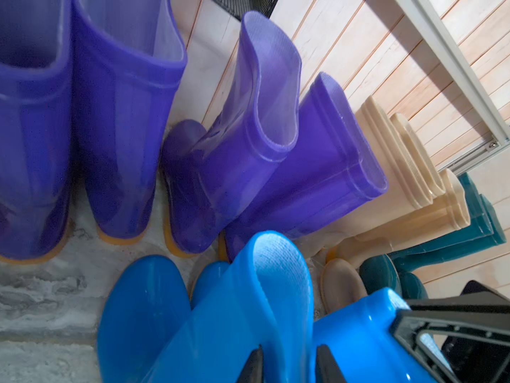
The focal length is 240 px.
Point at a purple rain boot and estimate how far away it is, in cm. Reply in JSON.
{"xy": [218, 164], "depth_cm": 20.1}
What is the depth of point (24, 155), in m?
0.115
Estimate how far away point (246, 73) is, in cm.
19.3
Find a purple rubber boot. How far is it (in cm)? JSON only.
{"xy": [14, 144], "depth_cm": 10.7}
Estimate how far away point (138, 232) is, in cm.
29.4
